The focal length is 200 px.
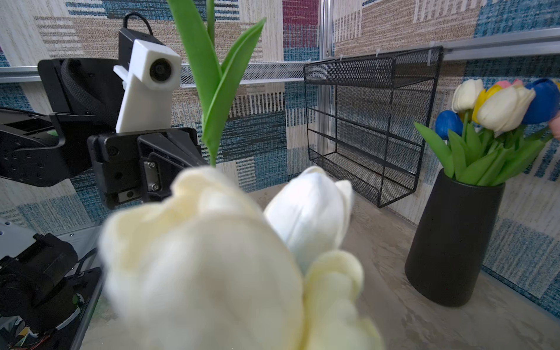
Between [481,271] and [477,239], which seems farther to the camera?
[481,271]

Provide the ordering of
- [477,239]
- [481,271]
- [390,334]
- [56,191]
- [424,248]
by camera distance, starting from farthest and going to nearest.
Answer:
[56,191] → [481,271] → [424,248] → [390,334] → [477,239]

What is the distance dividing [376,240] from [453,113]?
12.00 inches

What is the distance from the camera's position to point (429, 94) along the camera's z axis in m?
0.429

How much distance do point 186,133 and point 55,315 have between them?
395mm

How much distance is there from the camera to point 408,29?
18.05 inches

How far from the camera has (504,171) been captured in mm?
256

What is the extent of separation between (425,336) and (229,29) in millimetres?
786

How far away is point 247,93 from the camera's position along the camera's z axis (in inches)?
26.15

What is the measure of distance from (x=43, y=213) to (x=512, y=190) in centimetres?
112.2

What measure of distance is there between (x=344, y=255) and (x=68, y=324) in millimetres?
530

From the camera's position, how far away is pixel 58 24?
0.442m

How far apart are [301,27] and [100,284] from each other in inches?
33.55

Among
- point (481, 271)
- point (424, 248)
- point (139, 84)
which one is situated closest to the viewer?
point (139, 84)

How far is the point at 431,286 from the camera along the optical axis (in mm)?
350

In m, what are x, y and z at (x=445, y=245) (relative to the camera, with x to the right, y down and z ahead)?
(0.259, 0.103, 0.316)

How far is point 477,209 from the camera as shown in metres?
0.278

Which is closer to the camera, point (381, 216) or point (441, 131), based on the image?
point (441, 131)

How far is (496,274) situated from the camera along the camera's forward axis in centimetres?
41.3

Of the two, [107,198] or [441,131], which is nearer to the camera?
[107,198]

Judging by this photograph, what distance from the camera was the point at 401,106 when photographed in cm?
49.9

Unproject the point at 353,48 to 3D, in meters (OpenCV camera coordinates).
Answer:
(0.227, -0.363, 0.609)

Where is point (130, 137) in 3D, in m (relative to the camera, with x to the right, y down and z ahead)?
(-0.132, -0.031, 0.173)
